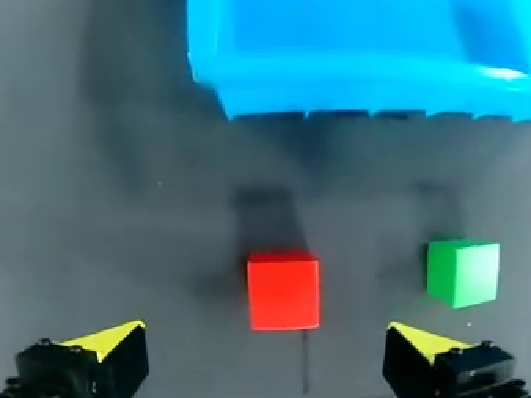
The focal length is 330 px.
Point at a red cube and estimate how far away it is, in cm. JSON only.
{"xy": [283, 279], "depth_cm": 13.2}
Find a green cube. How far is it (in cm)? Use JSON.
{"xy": [461, 263], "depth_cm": 13.2}
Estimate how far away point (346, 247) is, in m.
0.16
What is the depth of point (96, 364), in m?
0.07
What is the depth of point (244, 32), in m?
0.15
